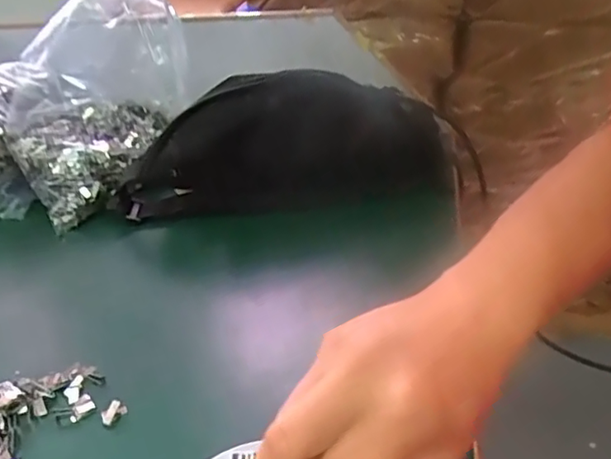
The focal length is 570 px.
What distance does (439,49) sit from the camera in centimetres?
124.9

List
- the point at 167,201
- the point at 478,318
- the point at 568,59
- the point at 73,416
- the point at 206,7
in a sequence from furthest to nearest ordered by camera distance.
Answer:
the point at 206,7 → the point at 568,59 → the point at 167,201 → the point at 73,416 → the point at 478,318

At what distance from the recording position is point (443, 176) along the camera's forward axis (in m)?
0.619

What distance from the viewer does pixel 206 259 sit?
542 mm

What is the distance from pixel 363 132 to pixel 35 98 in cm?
33.6

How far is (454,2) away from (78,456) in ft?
3.664

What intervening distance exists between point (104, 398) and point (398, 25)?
41.91 inches

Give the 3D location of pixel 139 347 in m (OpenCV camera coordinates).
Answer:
(-0.165, 0.118, 0.561)

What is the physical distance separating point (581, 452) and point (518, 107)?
80.5cm

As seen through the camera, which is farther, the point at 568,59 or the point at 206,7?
the point at 206,7

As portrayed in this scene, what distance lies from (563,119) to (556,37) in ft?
0.618

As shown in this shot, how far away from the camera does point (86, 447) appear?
318mm

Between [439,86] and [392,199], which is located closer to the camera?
[392,199]

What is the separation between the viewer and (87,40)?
546mm

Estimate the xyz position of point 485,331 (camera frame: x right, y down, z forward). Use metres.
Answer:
(0.086, 0.049, 0.270)

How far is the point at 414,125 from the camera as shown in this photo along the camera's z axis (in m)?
0.570

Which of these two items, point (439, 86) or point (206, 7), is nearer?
point (439, 86)

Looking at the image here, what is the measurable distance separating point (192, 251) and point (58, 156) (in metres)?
0.149

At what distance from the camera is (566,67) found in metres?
1.215

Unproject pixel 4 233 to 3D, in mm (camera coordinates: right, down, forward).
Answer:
(-279, 3, 524)

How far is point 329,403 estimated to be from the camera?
230 mm

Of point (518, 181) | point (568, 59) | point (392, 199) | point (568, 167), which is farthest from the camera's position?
point (518, 181)

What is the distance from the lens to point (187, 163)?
0.487 m
